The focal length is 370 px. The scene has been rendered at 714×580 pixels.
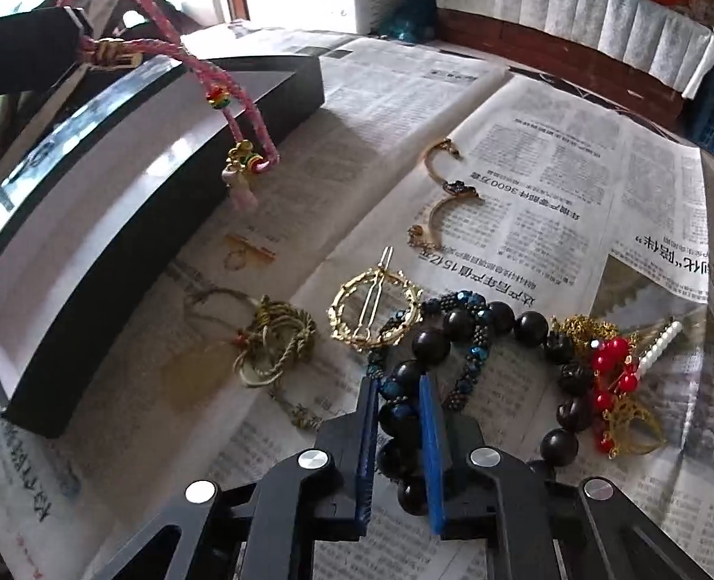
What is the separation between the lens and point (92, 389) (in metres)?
0.15

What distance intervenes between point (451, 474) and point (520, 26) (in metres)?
1.65

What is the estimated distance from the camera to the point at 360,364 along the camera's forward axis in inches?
5.74

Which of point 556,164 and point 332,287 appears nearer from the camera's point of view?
point 332,287

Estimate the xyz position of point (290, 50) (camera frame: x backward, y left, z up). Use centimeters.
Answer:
(-35.6, 8.4, 27.2)

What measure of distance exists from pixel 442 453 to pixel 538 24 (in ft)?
5.30

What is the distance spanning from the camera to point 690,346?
12.5 centimetres

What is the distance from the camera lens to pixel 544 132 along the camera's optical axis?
0.738 ft

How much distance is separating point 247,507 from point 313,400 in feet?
0.24

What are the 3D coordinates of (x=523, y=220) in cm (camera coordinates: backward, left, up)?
(-17.9, -8.7, 3.7)

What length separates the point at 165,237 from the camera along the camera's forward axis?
0.18 metres

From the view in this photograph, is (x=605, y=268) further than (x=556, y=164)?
No

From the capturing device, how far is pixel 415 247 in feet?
0.58

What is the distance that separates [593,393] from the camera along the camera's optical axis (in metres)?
0.12

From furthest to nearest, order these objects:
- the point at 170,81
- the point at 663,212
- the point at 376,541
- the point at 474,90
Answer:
the point at 170,81
the point at 474,90
the point at 663,212
the point at 376,541

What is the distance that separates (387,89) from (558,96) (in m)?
0.15

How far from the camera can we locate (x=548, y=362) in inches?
5.30

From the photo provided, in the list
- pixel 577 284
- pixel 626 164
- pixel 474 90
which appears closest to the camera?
pixel 577 284

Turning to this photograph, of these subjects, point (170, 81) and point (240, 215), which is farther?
point (170, 81)

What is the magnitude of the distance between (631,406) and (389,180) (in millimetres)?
169

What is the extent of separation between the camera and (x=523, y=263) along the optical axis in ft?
0.54

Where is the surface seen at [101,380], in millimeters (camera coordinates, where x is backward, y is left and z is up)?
(-154, 134, -45)

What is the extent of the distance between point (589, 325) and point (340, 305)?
111mm
